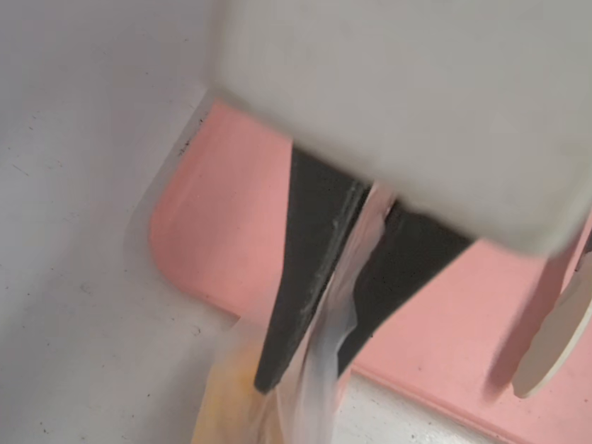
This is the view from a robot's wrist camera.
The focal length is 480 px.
<question>So how far away from us is the spot at (144, 319) in this picture? Report lengths in cm.</question>
<answer>24.5 centimetres</answer>
<question>Report the depth value at the spot at (487, 407). Report lengths in cm.</question>
<answer>26.6 centimetres</answer>
<question>When you look at this photo, can you tell me which of the two, the spot at (228, 348) or the spot at (22, 32), is positioned farther away from the camera that took it?</question>
<answer>the spot at (22, 32)</answer>
<question>between the spot at (158, 222) and the spot at (13, 436) which is further from camera</question>
<answer>the spot at (158, 222)</answer>
